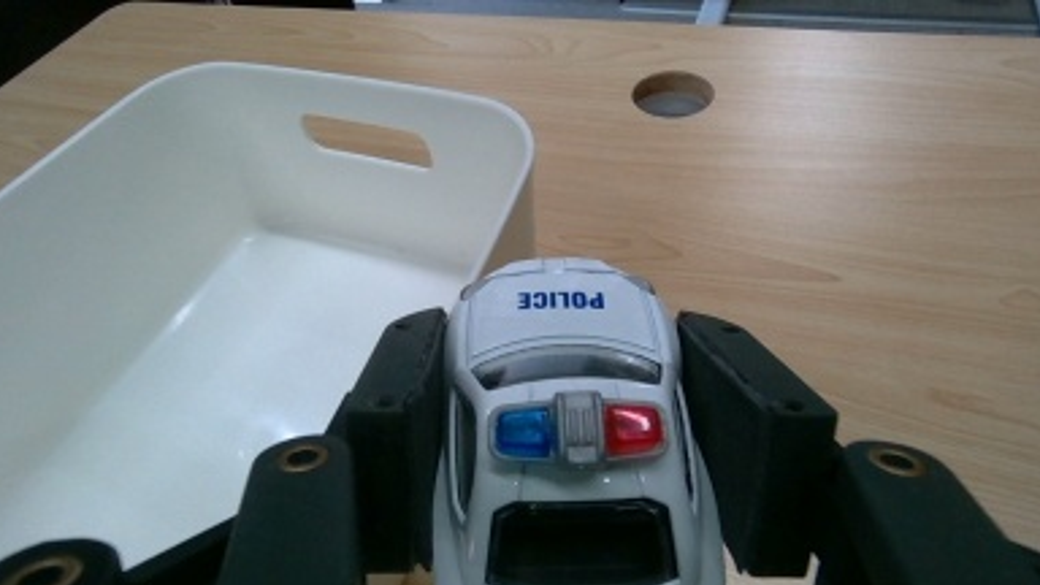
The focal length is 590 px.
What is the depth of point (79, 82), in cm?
48.2
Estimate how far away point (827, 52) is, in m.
0.370
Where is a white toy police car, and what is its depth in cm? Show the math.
Position in the image: (578, 543)
Endpoints: (445, 455), (700, 455)
Size in pixels = 700 - 445 = 255 px
Real size ~ 3.6 cm
Distance = focal length * real size / size in pixels = 590 * 3.6 / 255 = 8.3 cm
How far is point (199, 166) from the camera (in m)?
0.297
